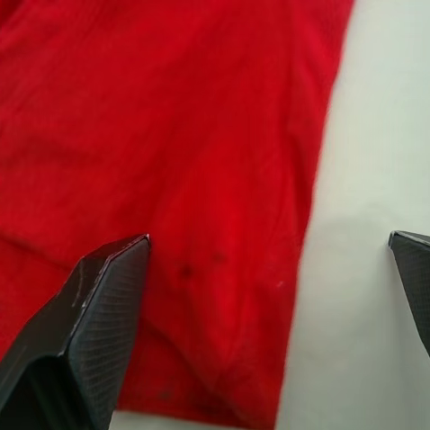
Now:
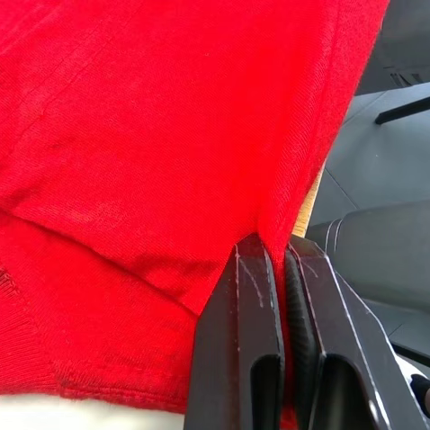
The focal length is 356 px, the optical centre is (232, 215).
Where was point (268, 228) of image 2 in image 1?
moved
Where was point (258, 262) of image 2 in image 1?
on the gripper
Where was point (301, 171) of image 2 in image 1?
moved
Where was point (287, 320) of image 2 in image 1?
on the gripper
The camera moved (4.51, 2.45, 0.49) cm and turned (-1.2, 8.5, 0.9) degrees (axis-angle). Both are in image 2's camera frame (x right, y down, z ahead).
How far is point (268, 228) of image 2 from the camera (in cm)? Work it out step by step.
In image 1: it moved, so can't triangulate
Estimated depth ≈ 8.1 cm
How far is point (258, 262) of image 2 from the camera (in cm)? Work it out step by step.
In image 1: it moves with the camera, so can't triangulate
Estimated depth ≈ 7.4 cm
